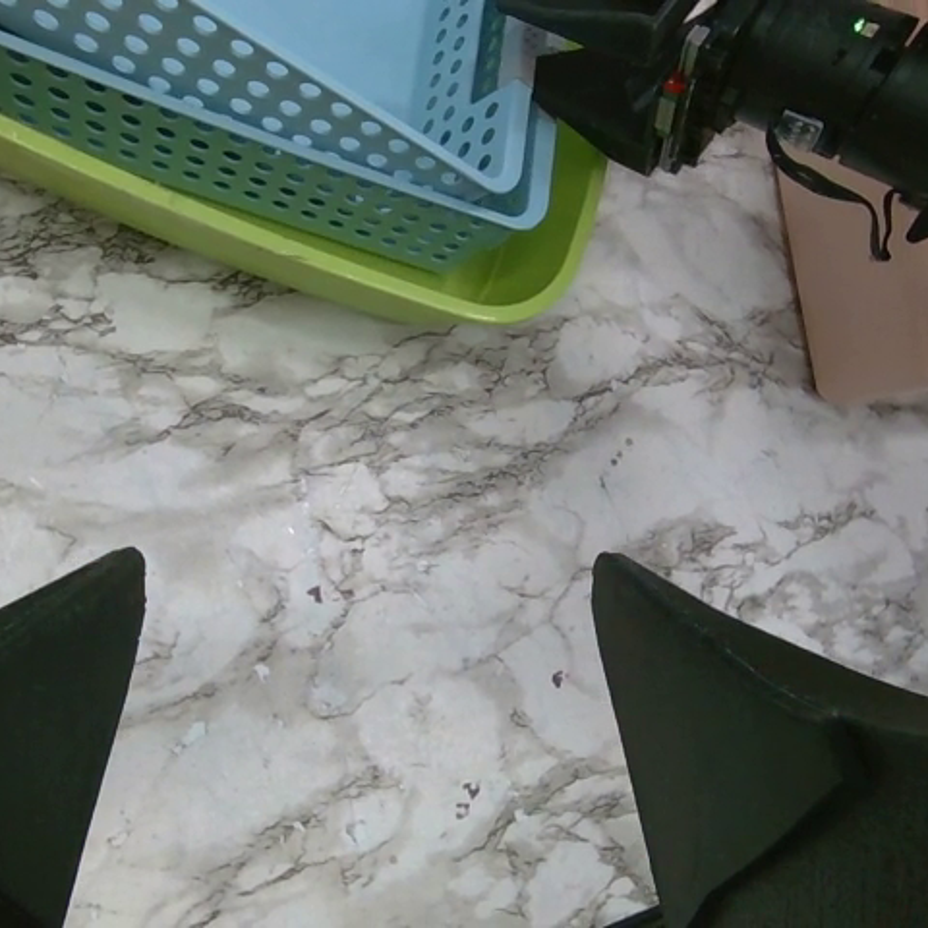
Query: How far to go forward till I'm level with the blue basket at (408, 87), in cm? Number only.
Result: 35.5
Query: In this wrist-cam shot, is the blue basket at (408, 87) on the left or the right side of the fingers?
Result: right
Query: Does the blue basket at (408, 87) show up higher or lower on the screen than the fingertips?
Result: higher
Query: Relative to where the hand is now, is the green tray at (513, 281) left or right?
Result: right
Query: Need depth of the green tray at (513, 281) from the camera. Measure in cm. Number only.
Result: 41.4
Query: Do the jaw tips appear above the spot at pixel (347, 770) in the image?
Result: yes
